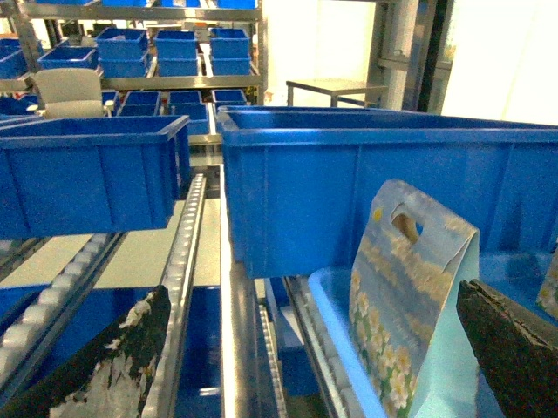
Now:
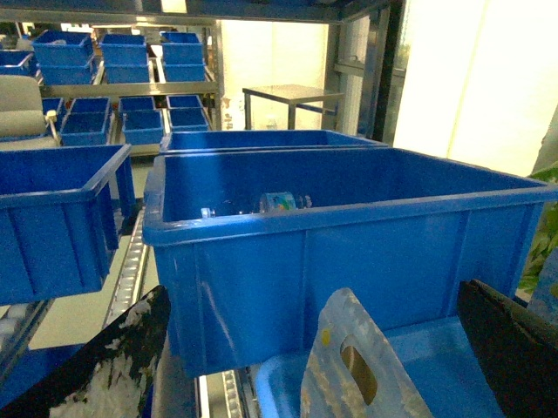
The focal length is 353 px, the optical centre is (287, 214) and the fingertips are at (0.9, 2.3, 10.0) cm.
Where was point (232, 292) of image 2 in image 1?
[293, 199]
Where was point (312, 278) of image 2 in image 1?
[362, 193]
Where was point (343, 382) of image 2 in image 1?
[392, 240]
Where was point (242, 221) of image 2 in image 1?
[305, 131]
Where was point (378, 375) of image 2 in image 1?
[424, 220]
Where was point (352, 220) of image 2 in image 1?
[400, 140]
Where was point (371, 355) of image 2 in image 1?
[419, 210]
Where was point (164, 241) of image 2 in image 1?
[240, 142]
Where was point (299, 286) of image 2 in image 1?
[350, 200]
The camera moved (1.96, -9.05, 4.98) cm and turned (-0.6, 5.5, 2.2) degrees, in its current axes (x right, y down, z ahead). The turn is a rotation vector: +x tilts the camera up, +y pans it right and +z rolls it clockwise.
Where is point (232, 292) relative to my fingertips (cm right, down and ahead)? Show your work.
In image 1: (293, 199)
Lens distortion: small
With the camera's turn undone = (293, 199) rotated by (0.6, -5.5, -2.2) degrees = (258, 196)
Disparity in y = 196 − 292 = -96 px
Pixels from centre = 196 − 214 = -18 px
Depth = (focal length × move down − pixels from centre × move ahead) / disparity = (353 × (-9.05) − (-18) × 4.98) / (-96) = (-3194.65 − (-89.64)) / (-96) = -3105.01 / (-96) = 32.3 cm
Right of the camera = (x − centre x) × depth / focal length = (232 − 287) × 32.3 / 353 = -5.0 cm
Down from the camera = (y − centre y) × depth / focal length = (292 − 214) × 32.3 / 353 = 7.1 cm
Offset = (right, down, depth) − fingertips = (-5.0, 7.1, 32.3) − (0.9, 2.3, 10.0) = (-5.9, 4.8, 22.3) cm
Between the fingers? no
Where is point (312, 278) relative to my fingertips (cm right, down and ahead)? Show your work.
In image 1: (362, 193)
Lens distortion: small
With the camera's turn undone = (362, 193) rotated by (0.6, -5.5, -2.2) degrees = (326, 187)
Disparity in y = 187 − 278 = -91 px
Pixels from centre = 187 − 214 = -27 px
Depth = (focal length × move down − pixels from centre × move ahead) / disparity = (353 × (-9.05) − (-27) × 4.98) / (-91) = (-3194.65 − (-134.46)) / (-91) = -3060.19 / (-91) = 33.6 cm
Right of the camera = (x − centre x) × depth / focal length = (312 − 287) × 33.6 / 353 = 2.4 cm
Down from the camera = (y − centre y) × depth / focal length = (278 − 214) × 33.6 / 353 = 6.1 cm
Offset = (right, down, depth) − fingertips = (2.4, 6.1, 33.6) − (0.9, 2.3, 10.0) = (1.5, 3.8, 23.6) cm
Between the fingers? no
